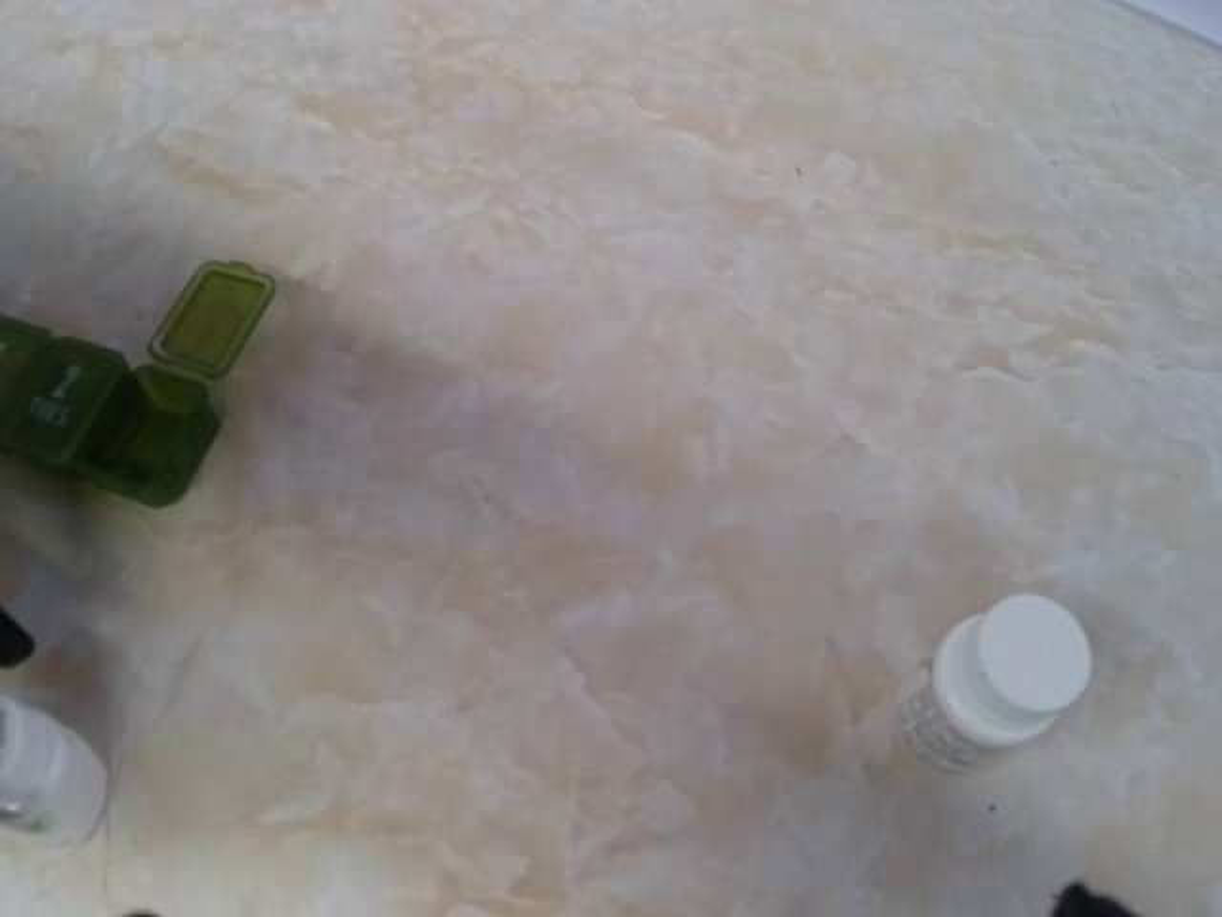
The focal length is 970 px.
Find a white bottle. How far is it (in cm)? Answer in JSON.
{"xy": [1012, 667], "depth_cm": 20.9}
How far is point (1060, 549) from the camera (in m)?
0.288
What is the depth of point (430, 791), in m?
0.246
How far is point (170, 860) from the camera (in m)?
0.233
